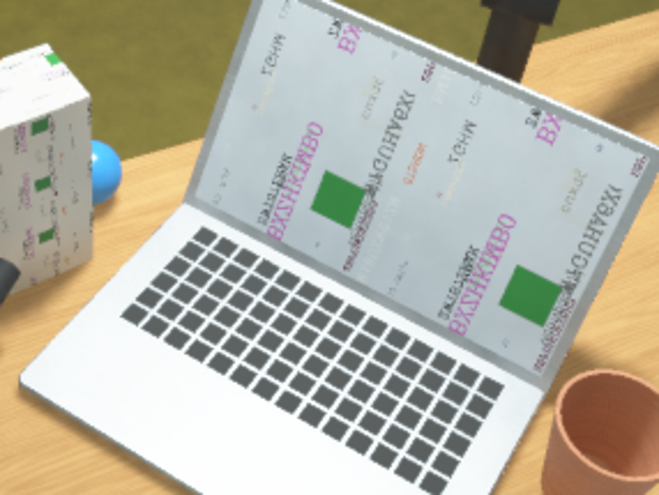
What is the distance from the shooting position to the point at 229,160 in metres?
0.927

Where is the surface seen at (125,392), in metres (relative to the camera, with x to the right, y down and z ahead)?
(-0.143, 0.102, 0.827)

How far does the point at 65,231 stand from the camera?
87.0 centimetres

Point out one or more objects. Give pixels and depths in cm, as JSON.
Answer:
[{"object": "laptop", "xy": [353, 295], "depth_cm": 91.2}, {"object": "box", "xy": [5, 169], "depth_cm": 78.5}]

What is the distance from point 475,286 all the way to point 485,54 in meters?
0.210

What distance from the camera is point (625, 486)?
761 mm

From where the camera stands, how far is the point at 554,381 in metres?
0.901

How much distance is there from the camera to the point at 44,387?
2.689 feet

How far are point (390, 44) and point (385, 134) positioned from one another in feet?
0.215

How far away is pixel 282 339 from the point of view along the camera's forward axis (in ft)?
2.869

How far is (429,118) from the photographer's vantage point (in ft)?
2.824

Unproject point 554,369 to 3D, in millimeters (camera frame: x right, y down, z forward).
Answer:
(161, 88, 871)

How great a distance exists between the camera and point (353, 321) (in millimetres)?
895
